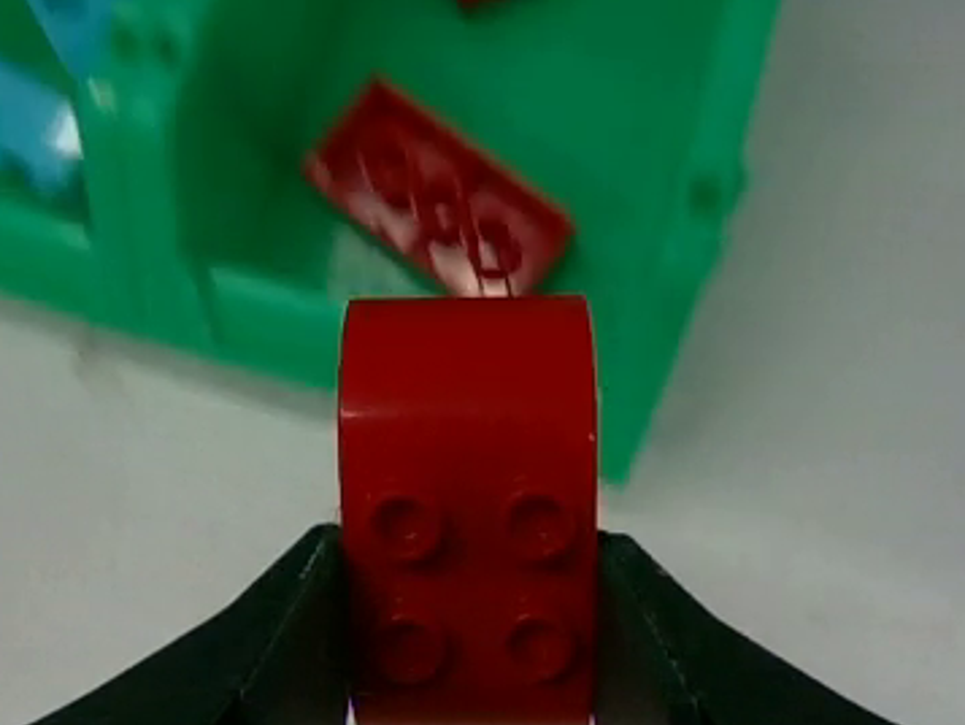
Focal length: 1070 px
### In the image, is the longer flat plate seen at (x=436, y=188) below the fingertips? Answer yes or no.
No.

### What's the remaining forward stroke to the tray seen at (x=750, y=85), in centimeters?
10.0 centimeters.

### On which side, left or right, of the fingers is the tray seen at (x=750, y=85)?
Right.

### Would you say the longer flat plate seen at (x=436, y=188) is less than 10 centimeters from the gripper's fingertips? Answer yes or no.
No.

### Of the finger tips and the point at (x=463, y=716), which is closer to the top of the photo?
The finger tips.

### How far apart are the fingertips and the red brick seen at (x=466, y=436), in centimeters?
2.7 centimeters.

